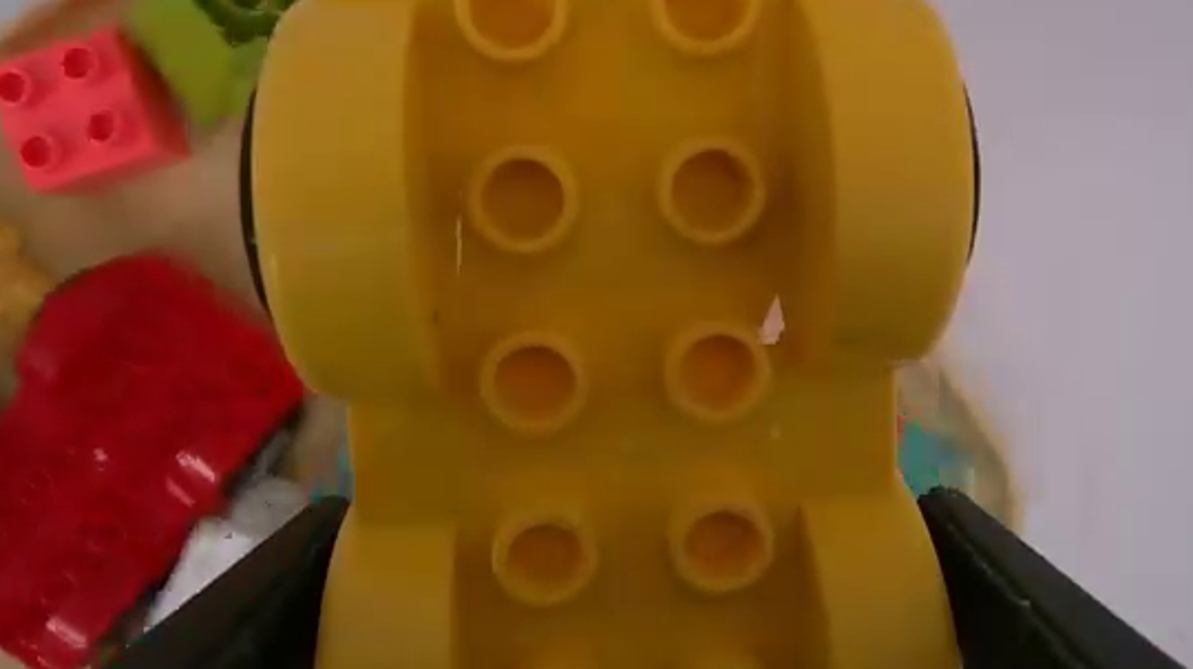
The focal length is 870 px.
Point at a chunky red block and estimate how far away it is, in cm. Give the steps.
Pixel: (87, 115)
Edges: (65, 40), (108, 175)
Span in pixels = √((108 - 65)² + (175 - 40)²) = 142 px
Physical span ≈ 3.4 cm
Depth = focal length × physical span / span in pixels = 870 × 3.4 / 142 = 20.8 cm
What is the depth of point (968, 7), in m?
0.242
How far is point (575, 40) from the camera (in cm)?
7.3
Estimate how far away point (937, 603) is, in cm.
7.0
